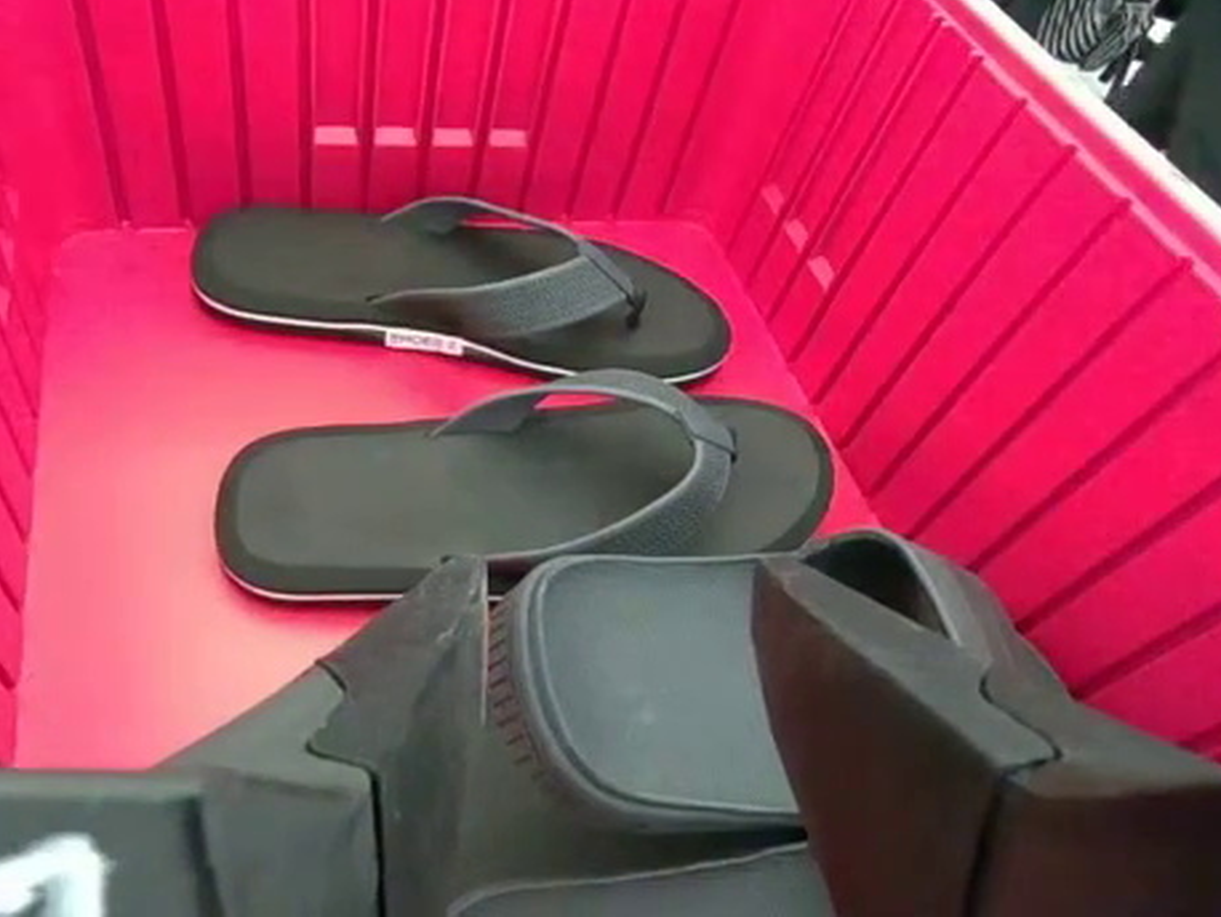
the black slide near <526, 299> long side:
11 in.
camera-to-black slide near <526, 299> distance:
17 in.
